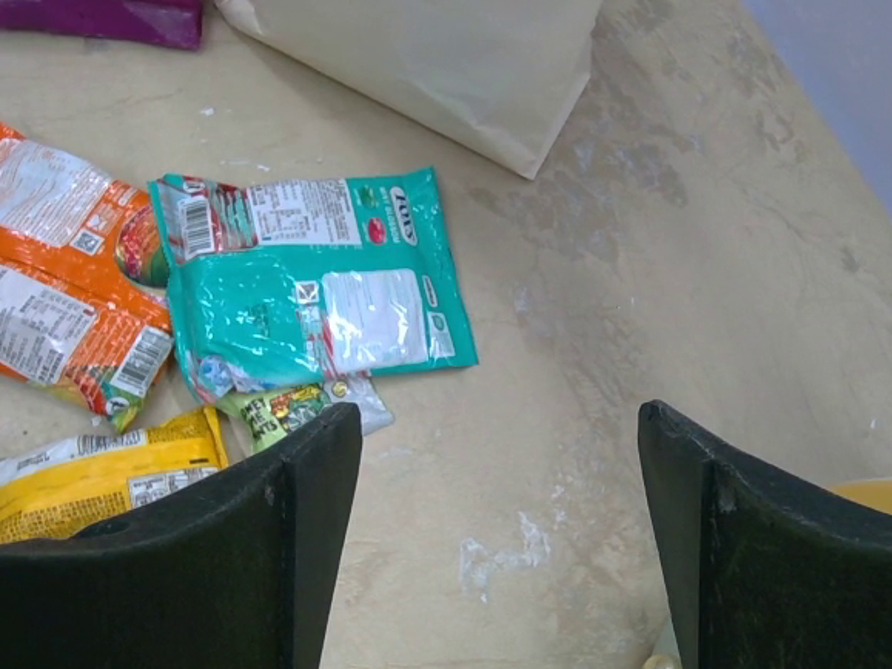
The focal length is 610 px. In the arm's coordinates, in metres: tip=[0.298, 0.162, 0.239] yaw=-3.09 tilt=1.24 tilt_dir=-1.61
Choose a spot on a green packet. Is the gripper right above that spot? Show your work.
Green packet: at (274, 413)
Spot straight below the gripper: (413, 498)
Error right in the picture ≈ -0.081 m
Error up in the picture ≈ 0.042 m
Picture right, in the arm's axes = (cos(yaw), sin(yaw)) = (cos(-3.09), sin(-3.09)) = (-0.999, -0.052)
Picture up, in the arm's axes = (-sin(yaw), cos(yaw)) = (0.052, -0.999)
Move = error right · picture right + error up · picture up = -0.081 · (-0.999, -0.052) + 0.042 · (0.052, -0.999) = (0.083, -0.038) m
Goal = tip + move = (0.298, 0.162) + (0.083, -0.038) = (0.381, 0.124) m
Length of the move = √(0.083² + (-0.038)²) = 0.091 m
Lined up (within 0.02 m)? 0.091 ≥ 0.02, so no
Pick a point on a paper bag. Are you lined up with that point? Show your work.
Paper bag: at (478, 54)
Spot straight below the gripper: (413, 498)
Error right in the picture ≈ 0.018 m
Error up in the picture ≈ 0.244 m
Picture right, in the arm's axes = (cos(yaw), sin(yaw)) = (cos(-3.09), sin(-3.09)) = (-0.999, -0.052)
Picture up, in the arm's axes = (-sin(yaw), cos(yaw)) = (0.052, -0.999)
Move = error right · picture right + error up · picture up = 0.018 · (-0.999, -0.052) + 0.244 · (0.052, -0.999) = (-0.005, -0.245) m
Goal = tip + move = (0.298, 0.162) + (-0.005, -0.245) = (0.293, -0.083) m
Length of the move = √((-0.005)² + (-0.245)²) = 0.245 m
Lined up (within 0.02 m)? 0.245 ≥ 0.02, so no
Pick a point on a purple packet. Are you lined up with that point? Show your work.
Purple packet: at (125, 5)
Spot straight below the gripper: (413, 498)
Error right in the picture ≈ -0.199 m
Error up in the picture ≈ 0.298 m
Picture right, in the arm's axes = (cos(yaw), sin(yaw)) = (cos(-3.09), sin(-3.09)) = (-0.999, -0.052)
Picture up, in the arm's axes = (-sin(yaw), cos(yaw)) = (0.052, -0.999)
Move = error right · picture right + error up · picture up = -0.199 · (-0.999, -0.052) + 0.298 · (0.052, -0.999) = (0.214, -0.287) m
Goal = tip + move = (0.298, 0.162) + (0.214, -0.287) = (0.512, -0.125) m
Length of the move = √(0.214² + (-0.287)²) = 0.358 m
Lined up (within 0.02 m)? 0.358 ≥ 0.02, so no
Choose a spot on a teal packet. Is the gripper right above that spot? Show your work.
Teal packet: at (302, 282)
Spot straight below the gripper: (413, 498)
Error right in the picture ≈ -0.072 m
Error up in the picture ≈ 0.114 m
Picture right, in the arm's axes = (cos(yaw), sin(yaw)) = (cos(-3.09), sin(-3.09)) = (-0.999, -0.052)
Picture up, in the arm's axes = (-sin(yaw), cos(yaw)) = (0.052, -0.999)
Move = error right · picture right + error up · picture up = -0.072 · (-0.999, -0.052) + 0.114 · (0.052, -0.999) = (0.078, -0.110) m
Goal = tip + move = (0.298, 0.162) + (0.078, -0.110) = (0.376, 0.052) m
Length of the move = √(0.078² + (-0.110)²) = 0.135 m
Lined up (within 0.02 m)? 0.135 ≥ 0.02, so no
